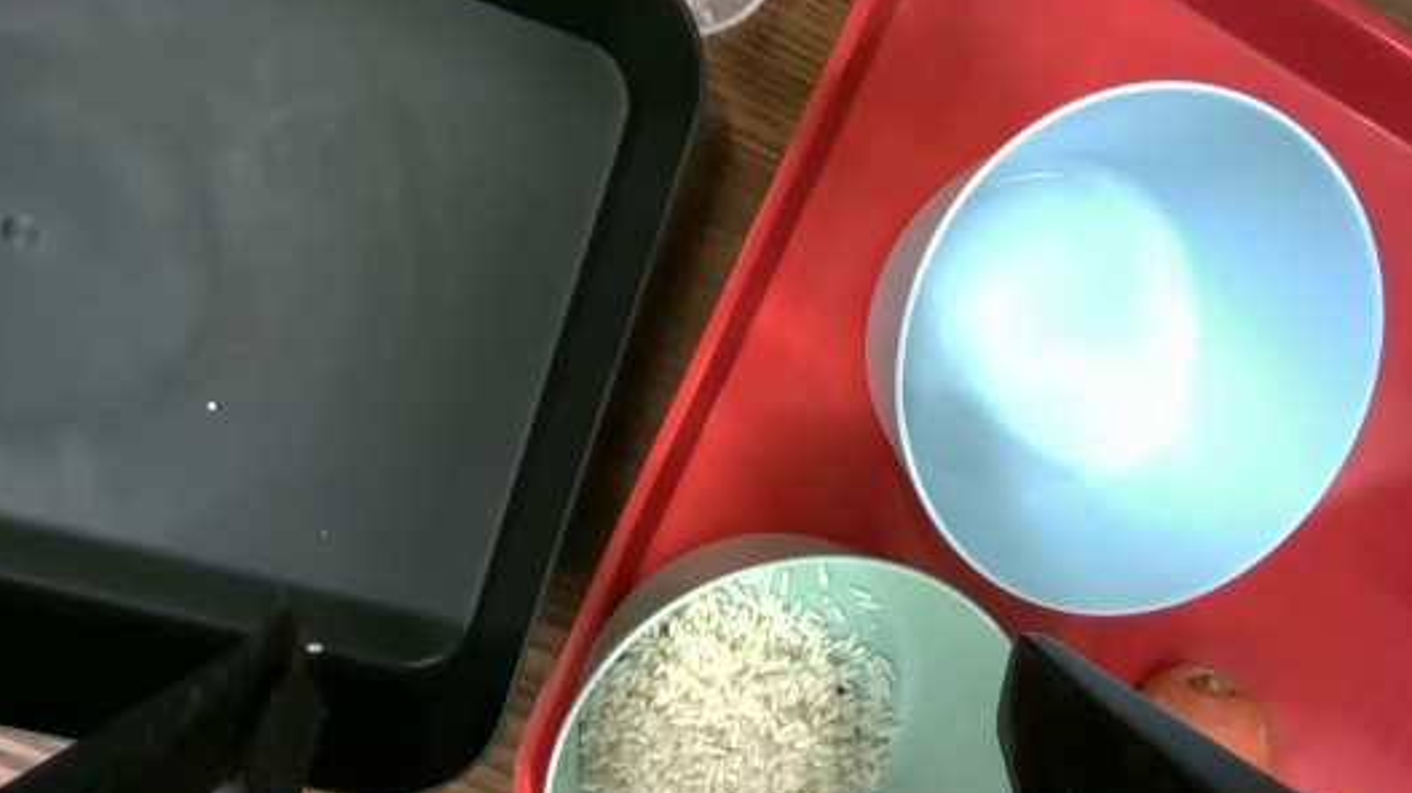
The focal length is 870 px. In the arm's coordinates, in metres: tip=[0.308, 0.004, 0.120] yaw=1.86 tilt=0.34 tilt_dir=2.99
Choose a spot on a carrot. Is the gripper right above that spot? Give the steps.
Carrot: pixel (1209, 708)
Going straight down, the gripper lands at: (590, 465)
Error right in the picture ≈ 0.176 m
Error up in the picture ≈ -0.082 m
Picture right, in the arm's axes = (cos(yaw), sin(yaw)) = (cos(1.86), sin(1.86)) = (-0.285, 0.958)
Picture up, in the arm's axes = (-sin(yaw), cos(yaw)) = (-0.958, -0.285)
Move = error right * picture right + error up * picture up = 0.176 * (-0.285, 0.958) + (-0.082) * (-0.958, -0.285) = (0.028, 0.192) m
Goal = tip + move = (0.308, 0.004) + (0.028, 0.192) = (0.336, 0.196) m
Distance to move = sqrt(0.028^2 + 0.192^2) = 0.194 m
Lined up (within 0.02 m)? 0.194 >= 0.02, so no
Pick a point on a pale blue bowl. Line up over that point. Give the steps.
Pale blue bowl: pixel (1142, 346)
Going straight down, the gripper lands at: (590, 465)
Error right in the picture ≈ 0.157 m
Error up in the picture ≈ 0.020 m
Picture right, in the arm's axes = (cos(yaw), sin(yaw)) = (cos(1.86), sin(1.86)) = (-0.285, 0.958)
Picture up, in the arm's axes = (-sin(yaw), cos(yaw)) = (-0.958, -0.285)
Move = error right * picture right + error up * picture up = 0.157 * (-0.285, 0.958) + 0.020 * (-0.958, -0.285) = (-0.064, 0.145) m
Goal = tip + move = (0.308, 0.004) + (-0.064, 0.145) = (0.244, 0.149) m
Distance to move = sqrt((-0.064)^2 + 0.145^2) = 0.158 m
Lined up before moving (within 0.02 m)? 0.158 >= 0.02, so no
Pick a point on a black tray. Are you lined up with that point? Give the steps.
Black tray: pixel (202, 237)
Going straight down, the gripper lands at: (590, 465)
Error right in the picture ≈ -0.088 m
Error up in the picture ≈ 0.048 m
Picture right, in the arm's axes = (cos(yaw), sin(yaw)) = (cos(1.86), sin(1.86)) = (-0.285, 0.958)
Picture up, in the arm's axes = (-sin(yaw), cos(yaw)) = (-0.958, -0.285)
Move = error right * picture right + error up * picture up = -0.088 * (-0.285, 0.958) + 0.048 * (-0.958, -0.285) = (-0.021, -0.098) m
Goal = tip + move = (0.308, 0.004) + (-0.021, -0.098) = (0.287, -0.094) m
Distance to move = sqrt((-0.021)^2 + (-0.098)^2) = 0.100 m
Lined up (within 0.02 m)? 0.100 >= 0.02, so no
